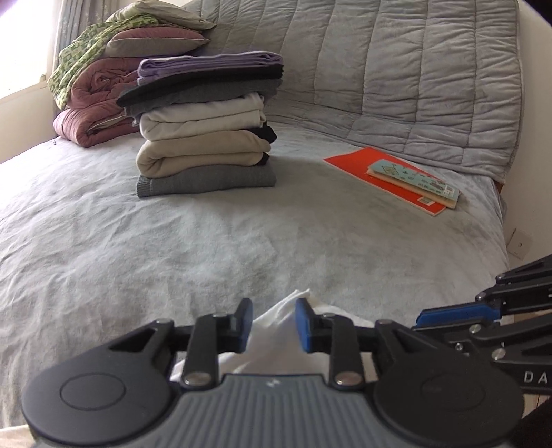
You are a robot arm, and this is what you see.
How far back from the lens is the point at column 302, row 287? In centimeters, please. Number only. 20
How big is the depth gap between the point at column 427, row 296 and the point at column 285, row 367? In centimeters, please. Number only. 6
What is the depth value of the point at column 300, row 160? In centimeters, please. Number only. 46
